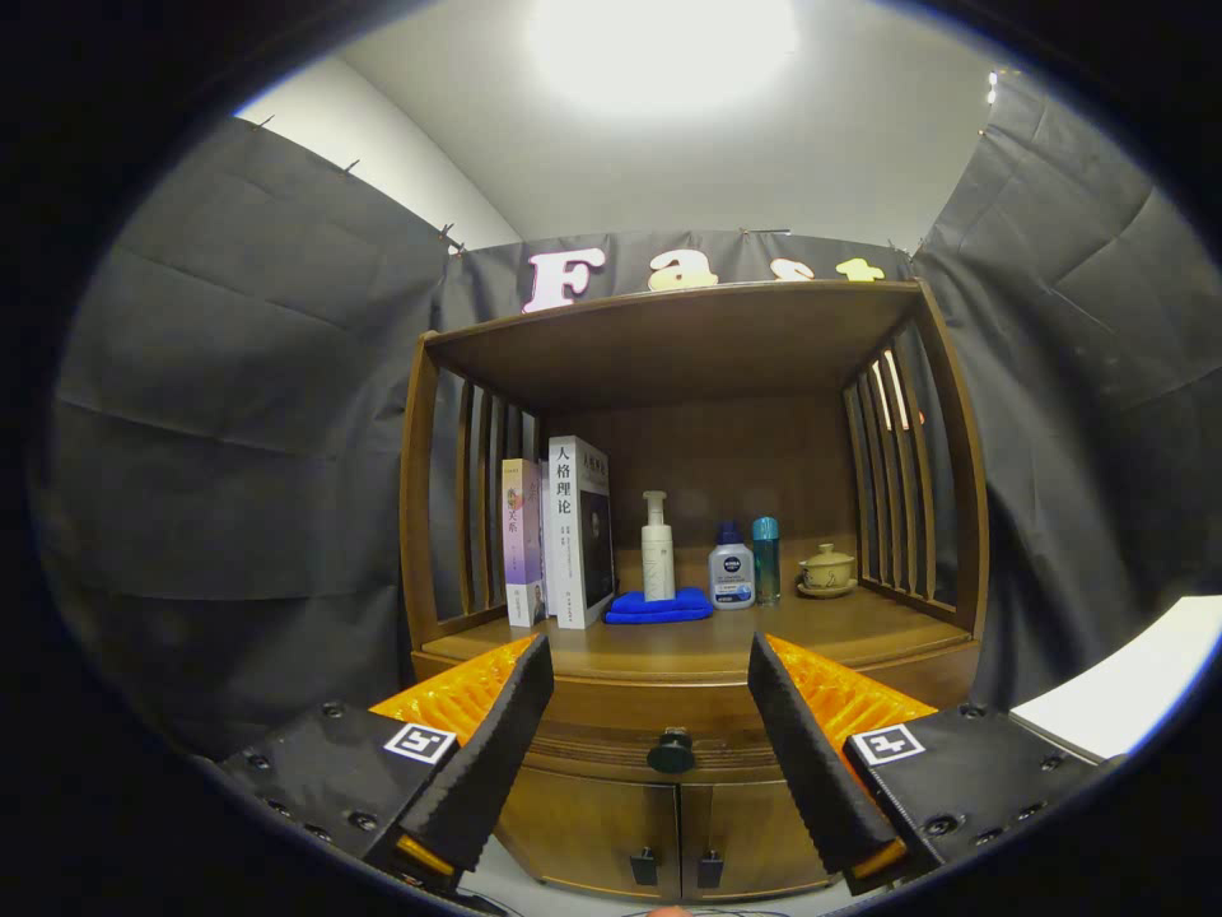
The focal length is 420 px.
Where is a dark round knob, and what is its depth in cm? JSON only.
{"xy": [671, 759], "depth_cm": 25.3}
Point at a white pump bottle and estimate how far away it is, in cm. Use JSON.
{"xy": [654, 533], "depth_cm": 56.7}
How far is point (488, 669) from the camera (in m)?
0.12
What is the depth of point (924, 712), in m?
0.08
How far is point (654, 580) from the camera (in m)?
0.55
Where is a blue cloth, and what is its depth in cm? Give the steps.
Position in the image: (688, 606)
Edges: (609, 610), (708, 602)
Size in pixels = sqrt((708 - 609)^2 + (610 - 602)^2) = 99 px
Actual size ≈ 12.4 cm
Depth = focal length * actual size / size in pixels = 420 * 12.4 / 99 = 52.6 cm
